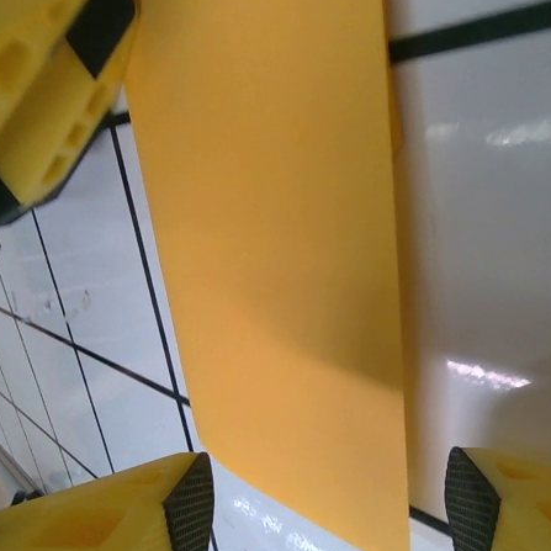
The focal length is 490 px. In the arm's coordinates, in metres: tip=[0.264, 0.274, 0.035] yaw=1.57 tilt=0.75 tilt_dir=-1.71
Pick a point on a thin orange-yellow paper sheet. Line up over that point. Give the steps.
Thin orange-yellow paper sheet: pixel (258, 93)
Going straight down, the gripper lands at: (399, 420)
Gap right in the picture: about -0.038 m
Gap up in the picture: about 0.069 m
Picture right, in the arm's axes = (cos(yaw), sin(yaw)) = (cos(1.57), sin(1.57)) = (0.001, 1.000)
Picture up, in the arm's axes = (-sin(yaw), cos(yaw)) = (-1.000, 0.001)
Move = gap right * picture right + gap up * picture up = -0.038 * (0.001, 1.000) + 0.069 * (-1.000, 0.001) = (-0.069, -0.038) m
Goal = tip + move = (0.264, 0.274) + (-0.069, -0.038) = (0.195, 0.236) m
Length of the move = sqrt((-0.069)^2 + (-0.038)^2) = 0.079 m
Lined up to begin with (within 0.02 m)? 0.079 >= 0.02, so no
